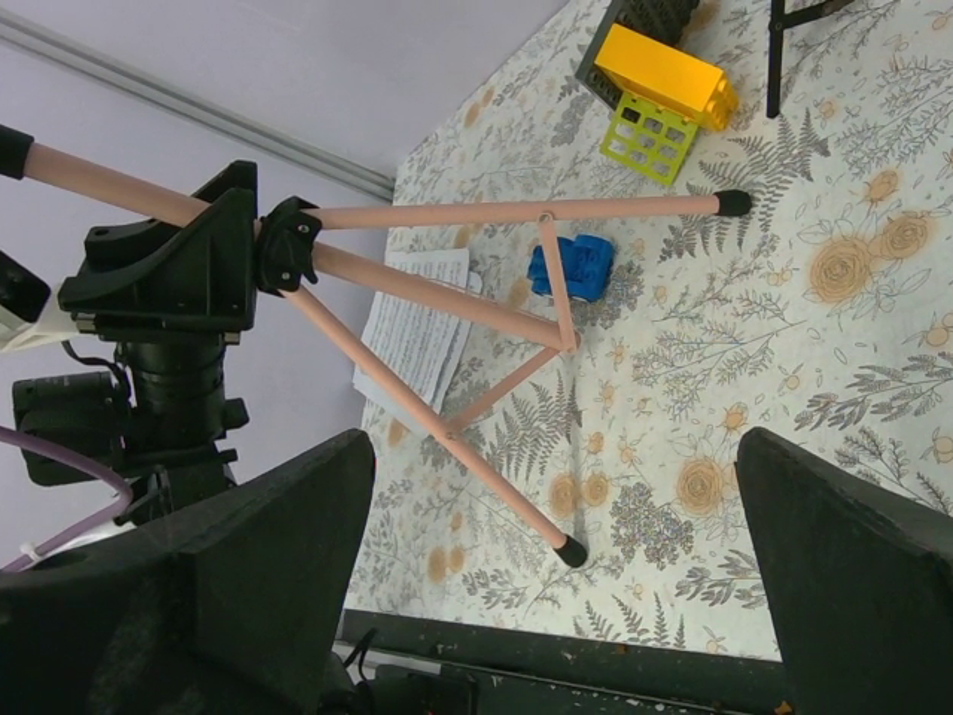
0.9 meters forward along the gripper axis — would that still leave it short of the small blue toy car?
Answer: No
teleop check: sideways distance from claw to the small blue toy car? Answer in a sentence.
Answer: The left/right gap between the gripper fingers and the small blue toy car measures 0.025 meters to the right.
